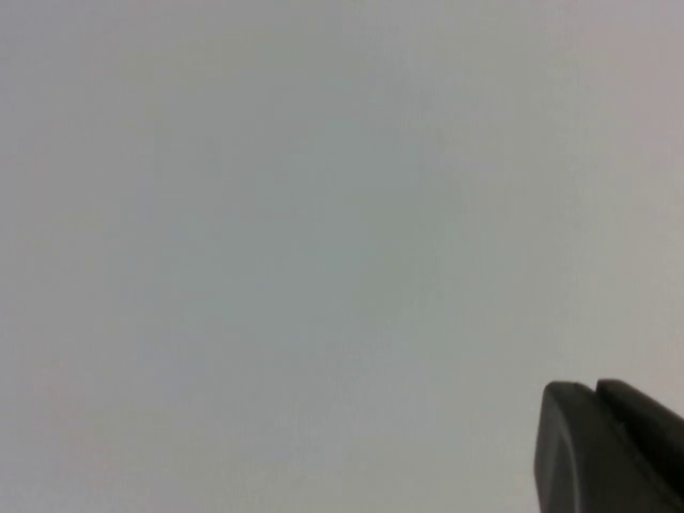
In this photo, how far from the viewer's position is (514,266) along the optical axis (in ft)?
1.35

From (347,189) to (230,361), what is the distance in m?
0.14

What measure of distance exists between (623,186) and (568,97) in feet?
0.22

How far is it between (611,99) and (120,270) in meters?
0.33

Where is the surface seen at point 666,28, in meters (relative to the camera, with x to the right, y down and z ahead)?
(0.204, -0.147, 0.403)

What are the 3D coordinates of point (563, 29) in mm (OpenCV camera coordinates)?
(140, -146, 403)

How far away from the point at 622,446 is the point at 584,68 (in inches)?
14.49

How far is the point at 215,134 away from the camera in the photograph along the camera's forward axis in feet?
1.35

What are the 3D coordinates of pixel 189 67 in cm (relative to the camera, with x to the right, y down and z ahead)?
(-9.3, -12.4, 40.8)

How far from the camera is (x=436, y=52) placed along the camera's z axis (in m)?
0.41

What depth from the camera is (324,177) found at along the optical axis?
0.41m

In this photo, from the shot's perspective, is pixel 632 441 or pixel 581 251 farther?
pixel 581 251

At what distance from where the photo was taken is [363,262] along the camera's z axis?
41.3 centimetres

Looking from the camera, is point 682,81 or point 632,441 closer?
point 632,441

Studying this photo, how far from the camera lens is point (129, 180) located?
0.41 meters

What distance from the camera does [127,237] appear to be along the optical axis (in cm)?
41.8

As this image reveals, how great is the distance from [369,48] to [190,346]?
0.726 ft

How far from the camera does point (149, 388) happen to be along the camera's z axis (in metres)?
0.42

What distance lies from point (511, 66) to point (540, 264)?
0.12 metres

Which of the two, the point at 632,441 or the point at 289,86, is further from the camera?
the point at 289,86

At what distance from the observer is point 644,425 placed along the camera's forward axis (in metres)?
0.09
